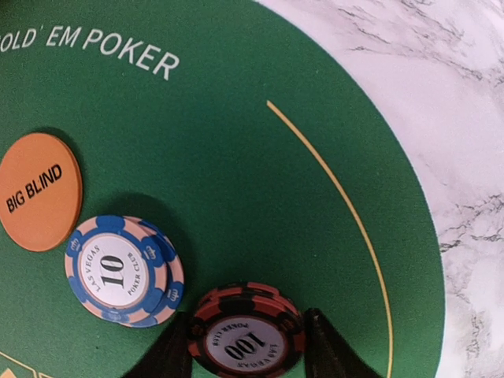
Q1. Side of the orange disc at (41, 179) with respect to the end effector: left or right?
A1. left

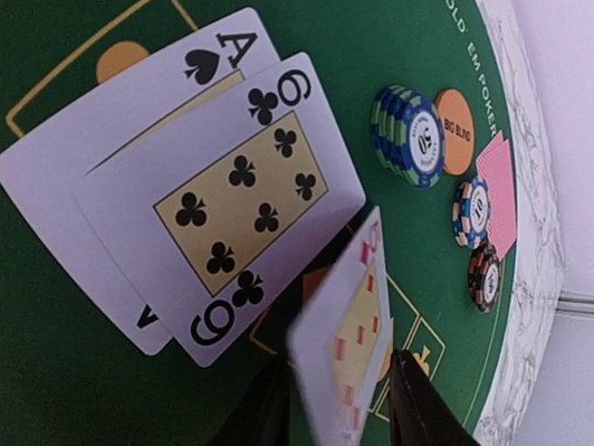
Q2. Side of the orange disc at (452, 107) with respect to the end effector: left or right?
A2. right

